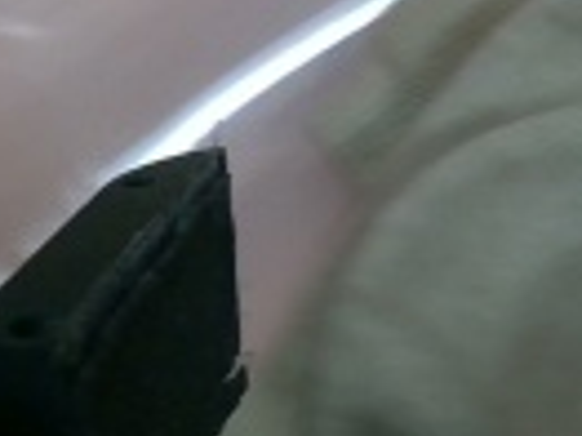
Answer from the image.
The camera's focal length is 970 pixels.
Query: Camera-to-pixel (126, 15) range, in centimeters?
Result: 16.1 centimetres
Query: From this vantage point, how far off is pixel (59, 184), in centimeters?
Result: 16.3 centimetres
Query: Give me the range from the camera to pixel (424, 28). Measure in centimeters.
Result: 14.6 centimetres
Query: Check whether the distance from the camera to pixel (406, 149) is below 8.2 centimetres. (yes/no)
Result: no
Query: Estimate, in the real 3D scene, the distance from pixel (406, 149) to pixel (393, 51). Measure in centimeters.
Result: 1.6 centimetres
